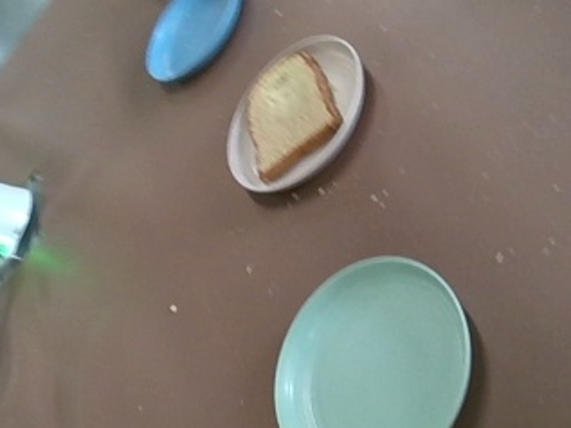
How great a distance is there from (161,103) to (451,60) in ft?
1.727

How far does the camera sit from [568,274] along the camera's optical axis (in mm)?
518

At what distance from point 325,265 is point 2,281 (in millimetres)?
747

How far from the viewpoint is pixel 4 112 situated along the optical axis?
160.6 cm

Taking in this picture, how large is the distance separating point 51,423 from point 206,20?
625mm

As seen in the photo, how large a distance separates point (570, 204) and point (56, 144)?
100.9cm

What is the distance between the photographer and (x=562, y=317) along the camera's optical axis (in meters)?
0.506

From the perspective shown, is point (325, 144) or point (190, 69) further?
point (190, 69)

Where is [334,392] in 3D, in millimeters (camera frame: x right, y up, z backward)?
(43, -160, -612)

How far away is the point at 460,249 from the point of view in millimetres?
594

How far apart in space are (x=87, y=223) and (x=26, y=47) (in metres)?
0.798

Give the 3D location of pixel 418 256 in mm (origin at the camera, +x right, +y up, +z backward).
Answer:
(119, -38, -621)

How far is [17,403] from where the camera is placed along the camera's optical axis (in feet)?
3.272

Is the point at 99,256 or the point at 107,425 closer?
the point at 107,425

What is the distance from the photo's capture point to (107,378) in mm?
873

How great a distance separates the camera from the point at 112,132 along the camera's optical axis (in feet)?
3.821

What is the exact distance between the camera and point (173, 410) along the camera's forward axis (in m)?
0.757

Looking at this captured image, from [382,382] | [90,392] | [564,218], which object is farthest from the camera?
[90,392]

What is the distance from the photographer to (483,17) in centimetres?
69.7

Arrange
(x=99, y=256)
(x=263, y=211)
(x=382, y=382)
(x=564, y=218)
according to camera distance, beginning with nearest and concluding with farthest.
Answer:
(x=564, y=218)
(x=382, y=382)
(x=263, y=211)
(x=99, y=256)

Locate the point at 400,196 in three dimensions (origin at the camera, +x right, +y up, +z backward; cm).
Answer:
(11.0, 1.6, -66.8)

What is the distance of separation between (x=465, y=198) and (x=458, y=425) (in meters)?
0.200
